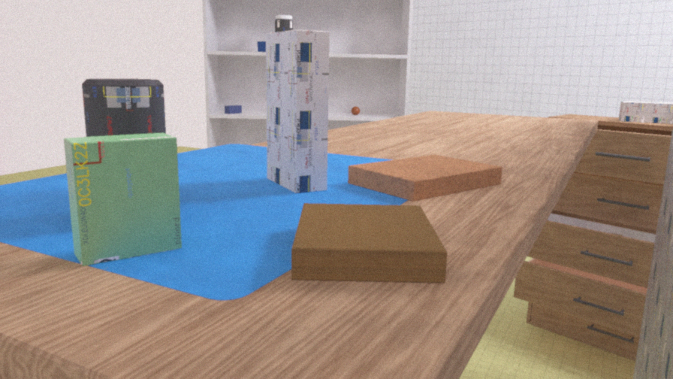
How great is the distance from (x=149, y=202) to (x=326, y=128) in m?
0.251

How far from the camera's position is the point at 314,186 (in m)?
0.597

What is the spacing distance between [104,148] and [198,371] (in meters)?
0.184

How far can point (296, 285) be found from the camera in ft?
1.125

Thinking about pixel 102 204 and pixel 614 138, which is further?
pixel 614 138

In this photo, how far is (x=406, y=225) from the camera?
1.310 feet

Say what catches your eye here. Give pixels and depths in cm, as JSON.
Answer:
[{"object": "box", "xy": [366, 244], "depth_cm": 35.3}]

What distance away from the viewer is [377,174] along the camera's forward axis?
0.601m

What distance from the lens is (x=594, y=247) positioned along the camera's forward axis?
1.792m

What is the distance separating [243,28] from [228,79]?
0.238 metres

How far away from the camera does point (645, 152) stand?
5.456ft

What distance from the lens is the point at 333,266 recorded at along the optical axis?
0.347 m

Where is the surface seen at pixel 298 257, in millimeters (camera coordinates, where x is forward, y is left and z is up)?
(346, 24, -44)

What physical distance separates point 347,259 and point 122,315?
13.7 cm

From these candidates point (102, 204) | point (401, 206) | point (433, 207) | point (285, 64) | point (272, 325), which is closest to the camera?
point (272, 325)

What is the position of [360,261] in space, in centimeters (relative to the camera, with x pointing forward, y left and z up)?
(34.6, -1.5, -4.6)

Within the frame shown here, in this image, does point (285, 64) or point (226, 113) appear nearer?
point (285, 64)

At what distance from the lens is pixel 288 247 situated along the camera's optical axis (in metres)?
0.414
